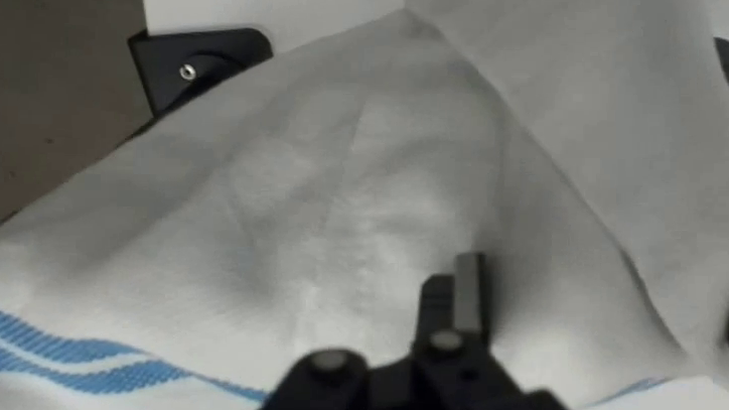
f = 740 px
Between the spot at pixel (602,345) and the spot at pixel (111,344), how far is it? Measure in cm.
around 12.4 centimetres
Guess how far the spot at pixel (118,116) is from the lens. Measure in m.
around 1.575 metres
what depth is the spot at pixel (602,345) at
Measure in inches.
around 5.7 inches
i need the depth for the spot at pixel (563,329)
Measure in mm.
around 147 millimetres
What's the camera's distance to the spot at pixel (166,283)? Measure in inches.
around 7.7 inches
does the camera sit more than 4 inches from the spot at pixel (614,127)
yes
